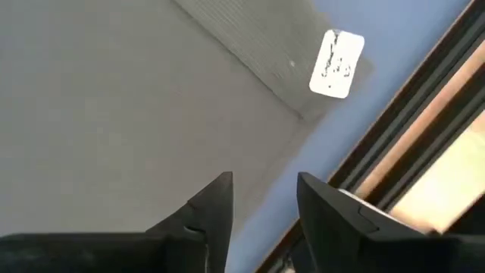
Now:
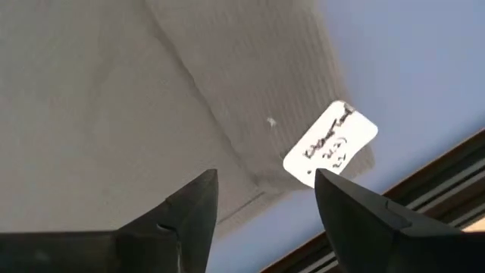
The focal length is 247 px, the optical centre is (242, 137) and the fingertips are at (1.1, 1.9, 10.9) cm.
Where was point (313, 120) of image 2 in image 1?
[317, 50]
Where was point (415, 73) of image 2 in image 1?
out of view
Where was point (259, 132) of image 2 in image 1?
[286, 72]
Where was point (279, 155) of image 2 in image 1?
[306, 85]
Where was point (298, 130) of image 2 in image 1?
[311, 61]
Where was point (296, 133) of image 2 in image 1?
[310, 64]
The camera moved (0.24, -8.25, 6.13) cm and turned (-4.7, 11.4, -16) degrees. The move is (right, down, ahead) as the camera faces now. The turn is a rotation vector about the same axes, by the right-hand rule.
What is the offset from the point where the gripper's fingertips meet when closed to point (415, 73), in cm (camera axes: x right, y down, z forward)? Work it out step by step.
Match in image 1: out of view, so can't triangulate
Estimated depth ≈ 15.7 cm
Right of the camera ≈ 11.2 cm
Down from the camera ≈ -4.1 cm
From the fingertips = (right, down, depth) − fingertips = (11.2, -4.1, 15.7) − (1.1, 1.9, 10.9) = (10.1, -6.0, 4.8) cm
Between the fingers? no
